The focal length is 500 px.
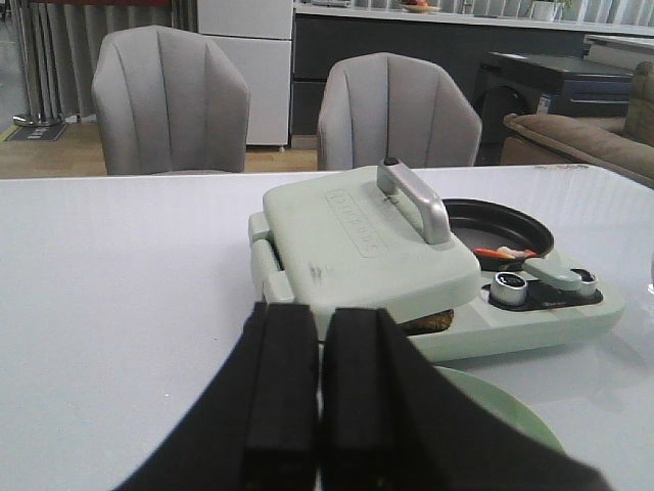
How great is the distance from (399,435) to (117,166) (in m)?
1.653

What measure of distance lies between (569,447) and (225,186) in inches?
25.27

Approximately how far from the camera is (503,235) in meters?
0.650

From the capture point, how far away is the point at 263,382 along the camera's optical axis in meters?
0.085

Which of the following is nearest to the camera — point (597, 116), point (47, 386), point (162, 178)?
point (47, 386)

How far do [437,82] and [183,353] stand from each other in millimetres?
1204

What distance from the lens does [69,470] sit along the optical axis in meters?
0.367

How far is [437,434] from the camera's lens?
2.65 inches

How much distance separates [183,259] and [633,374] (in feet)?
1.709

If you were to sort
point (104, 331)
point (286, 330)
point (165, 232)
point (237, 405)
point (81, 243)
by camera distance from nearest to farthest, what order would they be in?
point (237, 405) → point (286, 330) → point (104, 331) → point (81, 243) → point (165, 232)

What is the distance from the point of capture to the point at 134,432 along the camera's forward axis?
0.402 m

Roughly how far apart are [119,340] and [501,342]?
370mm

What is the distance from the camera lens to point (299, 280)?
44.4 cm

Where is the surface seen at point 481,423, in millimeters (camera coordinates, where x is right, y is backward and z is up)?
(21, -70, -28)

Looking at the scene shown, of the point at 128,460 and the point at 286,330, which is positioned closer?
the point at 286,330

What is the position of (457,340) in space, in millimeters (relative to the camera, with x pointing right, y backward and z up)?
(117, -456, -106)

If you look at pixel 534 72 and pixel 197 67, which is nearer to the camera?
pixel 197 67

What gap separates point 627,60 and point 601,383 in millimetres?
2541

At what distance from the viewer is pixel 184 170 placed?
1767 mm

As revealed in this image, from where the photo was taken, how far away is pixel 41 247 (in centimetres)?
64.8

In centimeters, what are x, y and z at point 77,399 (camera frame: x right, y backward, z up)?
(-21.2, -42.7, -14.9)

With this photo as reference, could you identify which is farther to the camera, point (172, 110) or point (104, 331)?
point (172, 110)

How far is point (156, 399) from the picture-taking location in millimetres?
433
